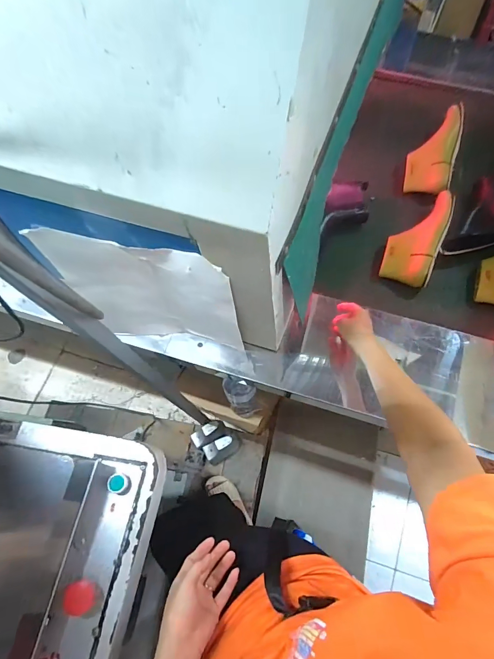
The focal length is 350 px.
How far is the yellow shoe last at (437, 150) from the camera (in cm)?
90.3
